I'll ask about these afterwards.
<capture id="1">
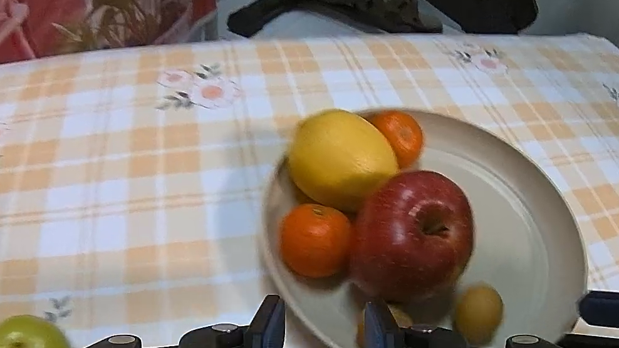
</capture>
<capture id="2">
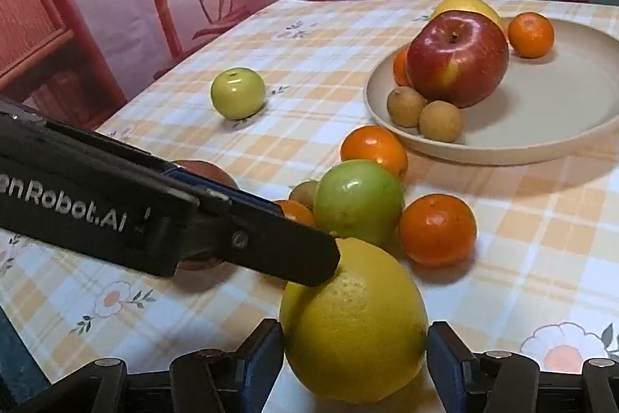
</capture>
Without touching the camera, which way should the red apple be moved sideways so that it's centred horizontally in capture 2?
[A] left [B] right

A

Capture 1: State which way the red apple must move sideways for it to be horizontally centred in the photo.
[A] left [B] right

A

